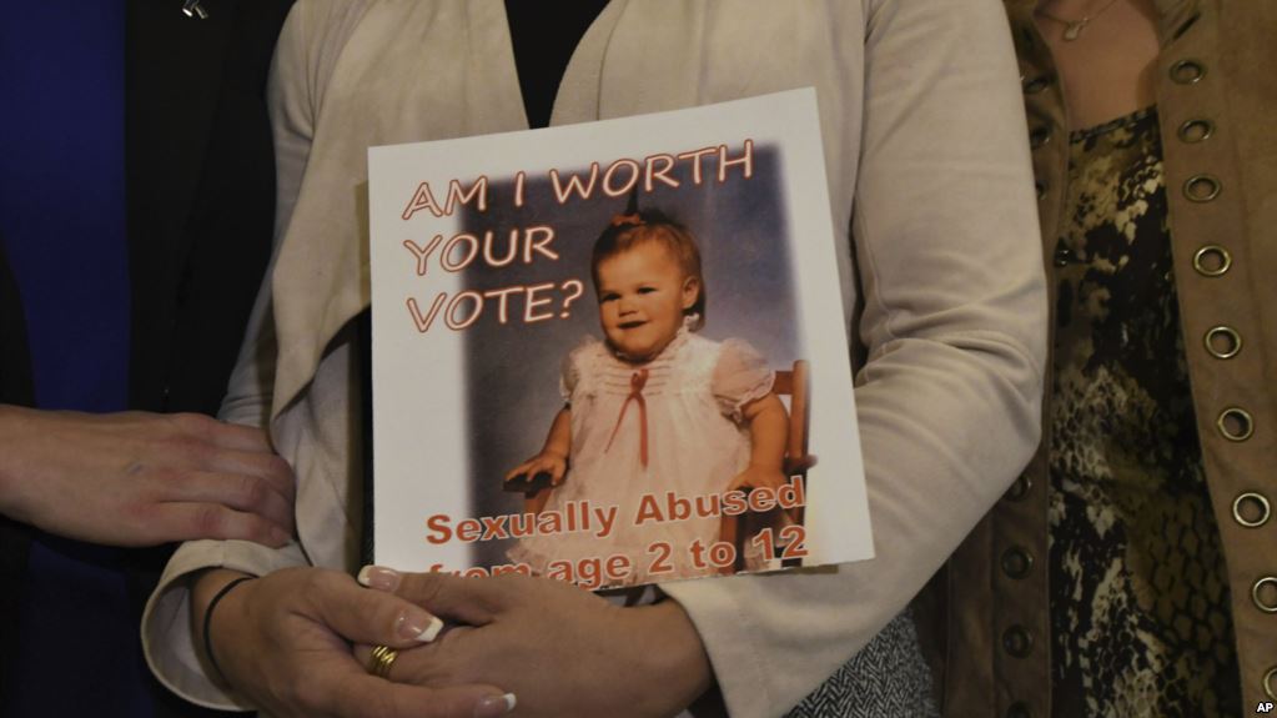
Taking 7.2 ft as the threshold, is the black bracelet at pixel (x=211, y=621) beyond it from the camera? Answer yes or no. no
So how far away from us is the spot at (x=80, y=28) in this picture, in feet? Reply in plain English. It's 4.3 ft away.
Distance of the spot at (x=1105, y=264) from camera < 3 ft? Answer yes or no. no
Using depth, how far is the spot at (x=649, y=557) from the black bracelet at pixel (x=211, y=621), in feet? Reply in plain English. Around 0.9 ft.
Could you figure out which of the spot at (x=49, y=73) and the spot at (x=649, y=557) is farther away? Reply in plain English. the spot at (x=49, y=73)
